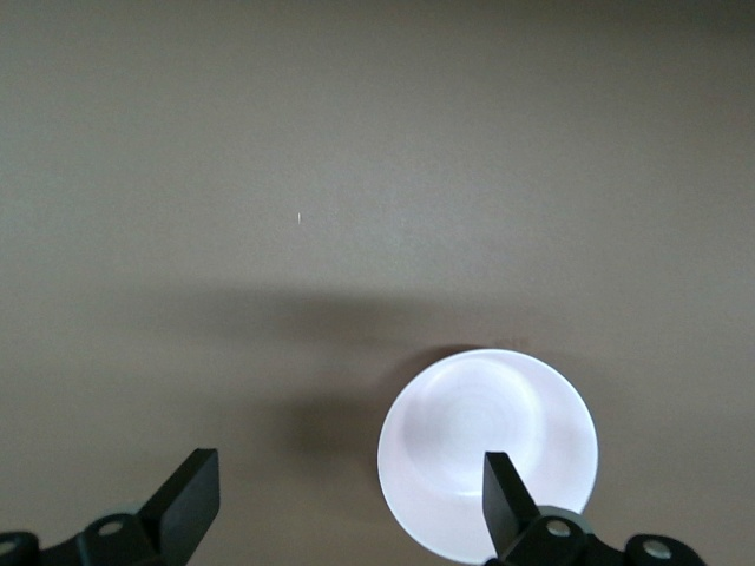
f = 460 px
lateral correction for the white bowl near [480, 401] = right
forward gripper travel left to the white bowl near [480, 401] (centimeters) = 12
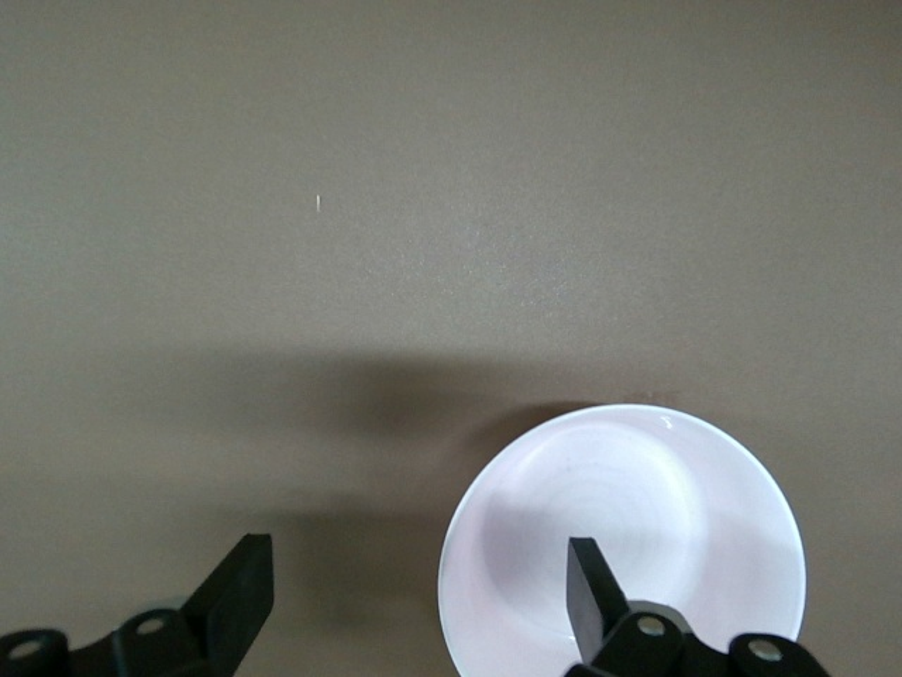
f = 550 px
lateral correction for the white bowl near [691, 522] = right
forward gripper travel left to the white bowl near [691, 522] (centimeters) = 5
